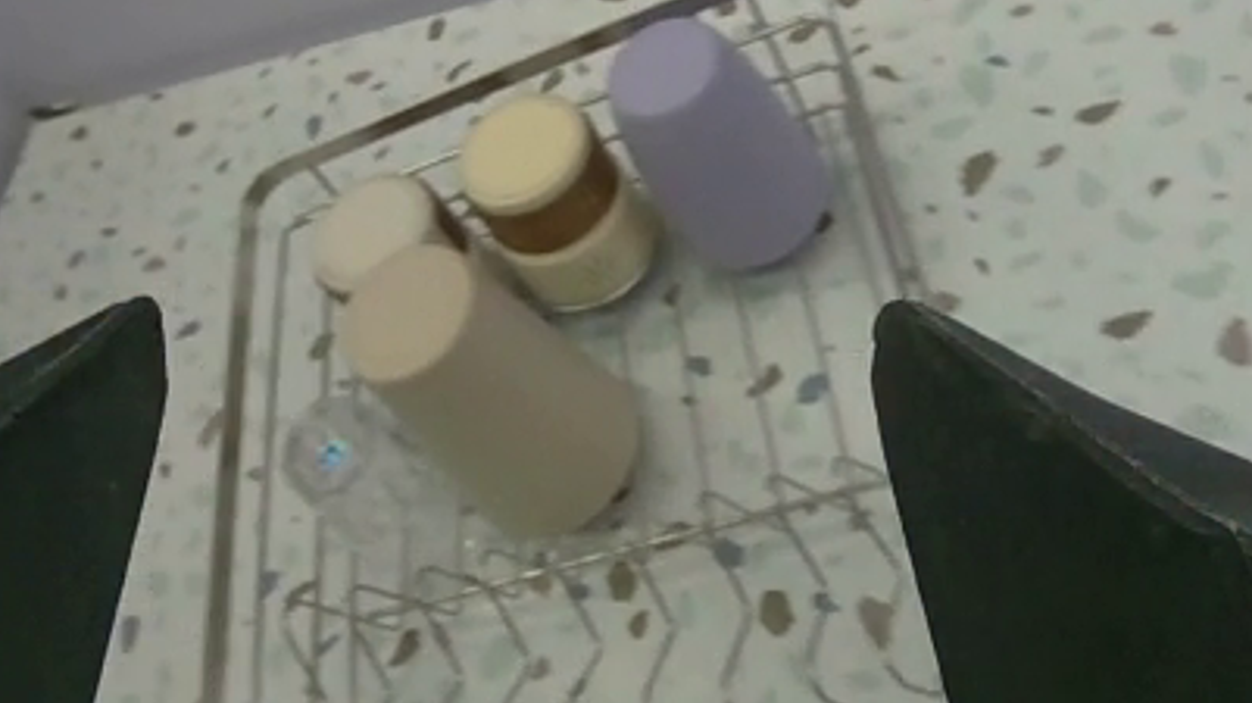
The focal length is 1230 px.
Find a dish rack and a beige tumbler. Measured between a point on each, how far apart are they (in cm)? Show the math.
Dish rack: pixel (694, 688), depth ≈ 50.0 cm
Beige tumbler: pixel (519, 417), depth ≈ 48.2 cm
Offset across the image ≈ 13.5 cm
Depth offset = 50.0 − 48.2 = 1.8 cm
Distance = √(offset across the image² + depth offset²) = √(13.5² + 1.8²) = 13.6 cm
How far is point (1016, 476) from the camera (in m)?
0.106
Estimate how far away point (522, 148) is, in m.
0.555
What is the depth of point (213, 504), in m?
0.673
